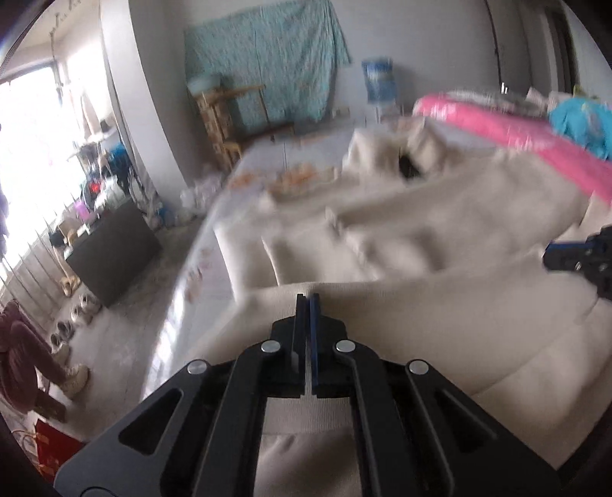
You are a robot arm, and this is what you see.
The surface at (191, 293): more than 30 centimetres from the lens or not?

no

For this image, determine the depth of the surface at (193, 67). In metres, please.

roughly 1.388 metres

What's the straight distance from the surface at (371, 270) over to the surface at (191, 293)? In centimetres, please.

roughly 17.8 centimetres

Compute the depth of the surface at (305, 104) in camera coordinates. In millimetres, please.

roughly 1718 millimetres

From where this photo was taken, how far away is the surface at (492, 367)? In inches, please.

roughly 3.6 inches

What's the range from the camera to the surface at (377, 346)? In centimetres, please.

roughly 12.0 centimetres

